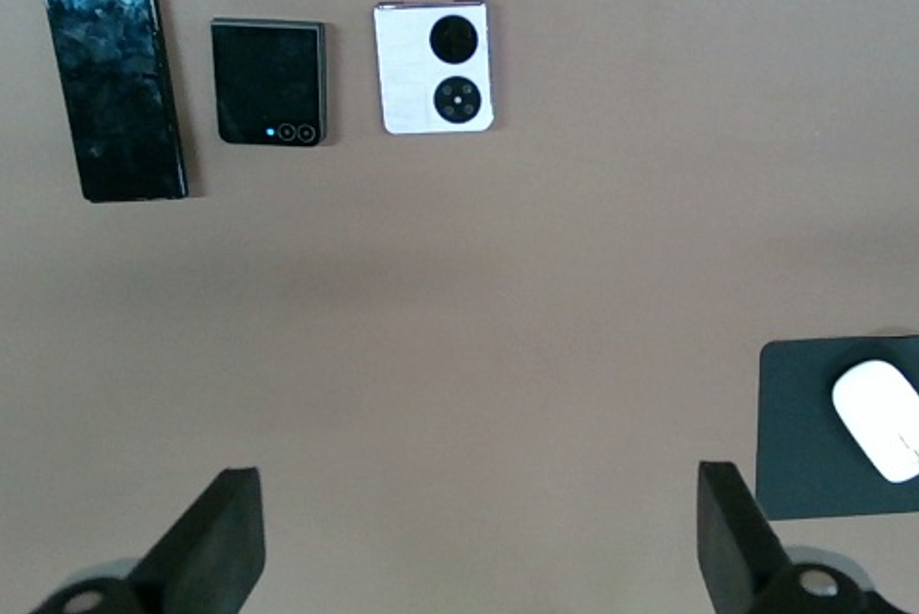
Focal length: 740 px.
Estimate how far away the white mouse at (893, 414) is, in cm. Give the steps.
Actual size ≈ 5.7 cm
Edge pixels: (857, 442), (918, 397)
Size in pixels = sqrt((918 - 857)^2 + (442 - 397)^2) = 76 px
Distance from the camera = focal length * actual size / size in pixels = 740 * 5.7 / 76 = 55.5 cm
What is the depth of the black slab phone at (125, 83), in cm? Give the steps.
Actual size ≈ 7.3 cm
Edge pixels: (64, 93), (169, 76)
Size in pixels = sqrt((169 - 64)^2 + (93 - 76)^2) = 106 px
Distance from the camera = focal length * actual size / size in pixels = 740 * 7.3 / 106 = 51.0 cm
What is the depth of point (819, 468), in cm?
58.7
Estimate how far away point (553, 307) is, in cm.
54.9
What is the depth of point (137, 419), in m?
0.570
